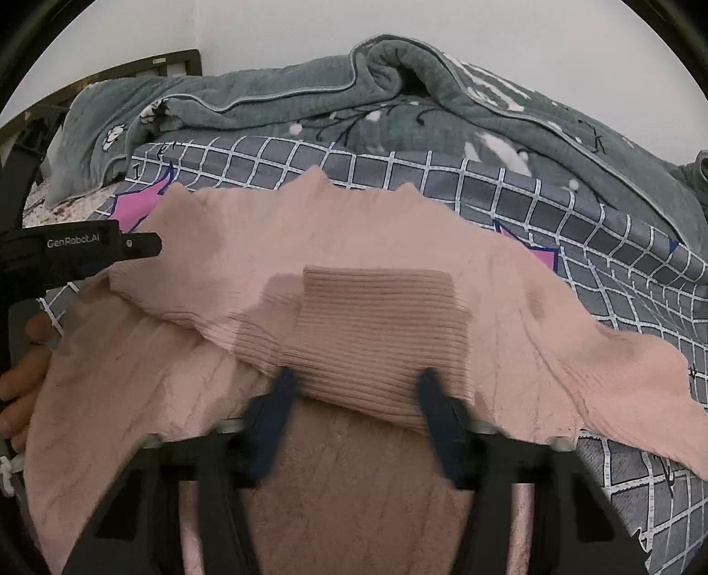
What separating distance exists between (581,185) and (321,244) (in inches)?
12.56

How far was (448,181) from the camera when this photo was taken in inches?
10.97

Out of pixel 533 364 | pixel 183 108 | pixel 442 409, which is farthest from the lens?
pixel 183 108

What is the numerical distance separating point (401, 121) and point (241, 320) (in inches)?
11.40

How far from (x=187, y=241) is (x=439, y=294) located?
19.8 centimetres

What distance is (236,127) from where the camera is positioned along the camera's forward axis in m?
0.340

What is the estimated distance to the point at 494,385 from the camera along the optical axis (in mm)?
128

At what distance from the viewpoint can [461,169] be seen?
26.9 centimetres

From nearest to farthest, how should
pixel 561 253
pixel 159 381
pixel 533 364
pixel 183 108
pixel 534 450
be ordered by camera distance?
1. pixel 534 450
2. pixel 159 381
3. pixel 533 364
4. pixel 561 253
5. pixel 183 108

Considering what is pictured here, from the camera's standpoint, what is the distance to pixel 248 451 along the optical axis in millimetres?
64

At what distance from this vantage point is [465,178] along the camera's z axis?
0.269 metres

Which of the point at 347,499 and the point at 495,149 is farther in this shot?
the point at 495,149

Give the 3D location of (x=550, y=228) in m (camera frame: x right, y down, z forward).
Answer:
(0.220, -0.070, 0.254)

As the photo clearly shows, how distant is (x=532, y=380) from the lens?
13.0cm

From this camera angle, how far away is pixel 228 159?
31.8cm

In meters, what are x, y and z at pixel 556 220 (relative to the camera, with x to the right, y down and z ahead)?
(0.222, -0.078, 0.243)

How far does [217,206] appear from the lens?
24.8 centimetres

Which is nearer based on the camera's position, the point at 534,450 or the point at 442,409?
the point at 534,450

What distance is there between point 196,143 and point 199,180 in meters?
0.066

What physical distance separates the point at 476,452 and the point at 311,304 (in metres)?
0.105

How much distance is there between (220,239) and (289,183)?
113mm

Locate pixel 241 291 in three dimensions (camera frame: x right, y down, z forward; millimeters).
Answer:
(-70, 2, 165)

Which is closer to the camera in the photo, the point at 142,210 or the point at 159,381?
the point at 159,381
